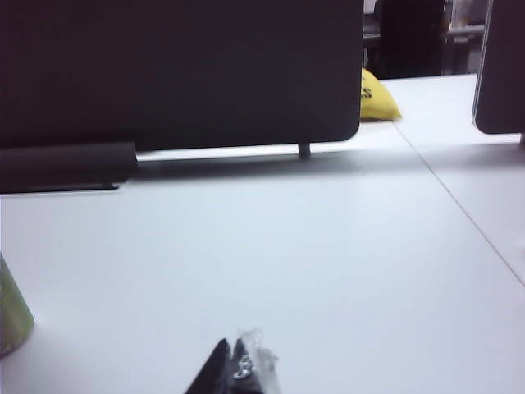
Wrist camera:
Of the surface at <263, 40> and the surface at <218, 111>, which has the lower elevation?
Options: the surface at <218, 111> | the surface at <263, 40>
the surface at <218, 111>

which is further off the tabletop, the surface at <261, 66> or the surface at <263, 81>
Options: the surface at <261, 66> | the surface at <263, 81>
the surface at <261, 66>

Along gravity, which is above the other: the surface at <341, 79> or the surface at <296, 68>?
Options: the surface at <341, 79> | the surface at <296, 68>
the surface at <296, 68>

